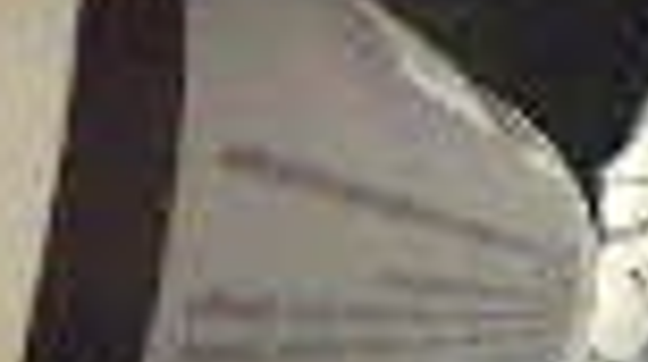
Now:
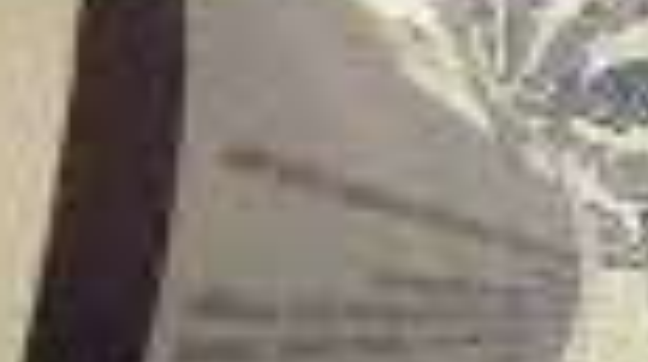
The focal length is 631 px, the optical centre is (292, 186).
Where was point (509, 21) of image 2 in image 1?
out of view
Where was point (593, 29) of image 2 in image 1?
out of view
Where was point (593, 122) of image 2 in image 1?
out of view
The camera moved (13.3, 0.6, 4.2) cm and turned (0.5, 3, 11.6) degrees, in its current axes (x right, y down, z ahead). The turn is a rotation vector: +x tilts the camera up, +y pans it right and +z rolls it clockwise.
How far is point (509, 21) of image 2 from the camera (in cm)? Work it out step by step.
In image 1: out of view, so can't triangulate
Depth by eye ≈ 15.6 cm
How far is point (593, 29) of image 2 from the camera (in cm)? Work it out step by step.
In image 1: out of view, so can't triangulate
Depth by eye ≈ 14.2 cm
